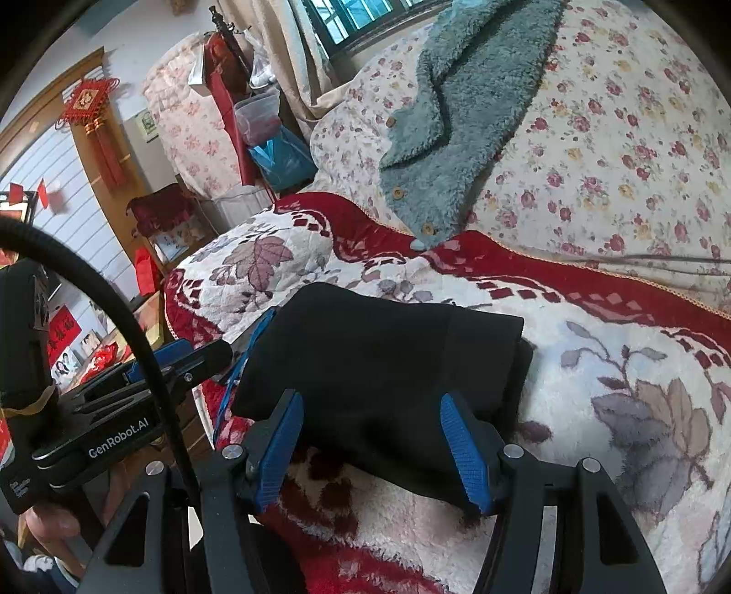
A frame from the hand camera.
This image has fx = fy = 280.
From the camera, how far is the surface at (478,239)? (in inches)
Roughly 16.7in.
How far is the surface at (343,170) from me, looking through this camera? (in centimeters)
Roughly 71.1cm.
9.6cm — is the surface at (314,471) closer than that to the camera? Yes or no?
No.
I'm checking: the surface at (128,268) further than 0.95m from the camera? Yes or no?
Yes.
